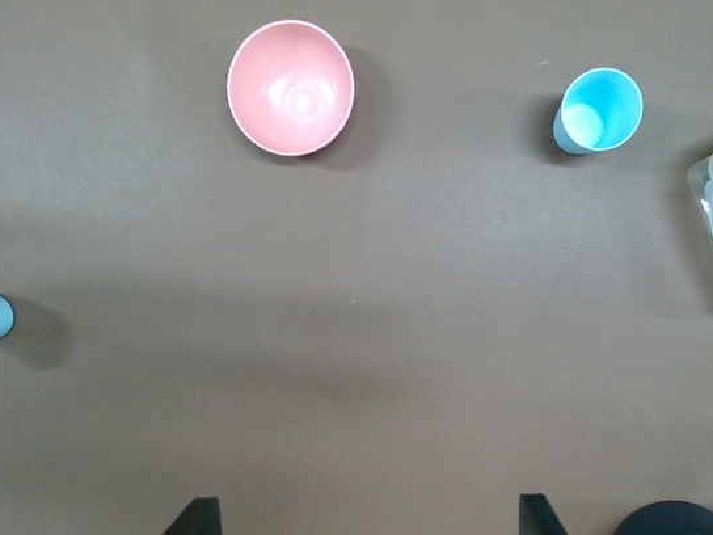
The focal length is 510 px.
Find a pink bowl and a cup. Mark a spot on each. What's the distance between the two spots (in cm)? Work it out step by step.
Pink bowl: at (290, 75), depth ~ 55.7 cm
Cup: at (602, 108), depth ~ 54.1 cm
Gap in the image plane ~ 34.1 cm
Depth gap = 55.7 - 54.1 = 1.6 cm
Straight-line distance = sqrt(gap in the image plane**2 + depth gap**2) = sqrt(34.1**2 + 1.6**2) = 34.1 cm
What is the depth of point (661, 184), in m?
0.562
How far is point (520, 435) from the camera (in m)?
0.615
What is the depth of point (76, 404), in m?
0.648
